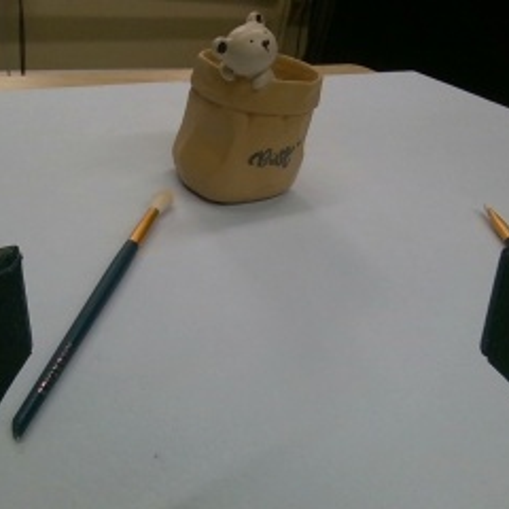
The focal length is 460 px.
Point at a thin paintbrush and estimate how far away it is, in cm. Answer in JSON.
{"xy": [162, 198], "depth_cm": 27.1}
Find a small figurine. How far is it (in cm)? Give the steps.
Pixel: (247, 49)
Endpoints: (221, 75), (275, 37)
Span in pixels = √((275 - 221)² + (75 - 37)²) = 66 px
Actual span ≈ 3.3 cm
Distance = focal length × actual span / span in pixels = 460 × 3.3 / 66 = 23.0 cm
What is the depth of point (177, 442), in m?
0.157
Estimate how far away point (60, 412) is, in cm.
15.9
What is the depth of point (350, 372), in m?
0.195
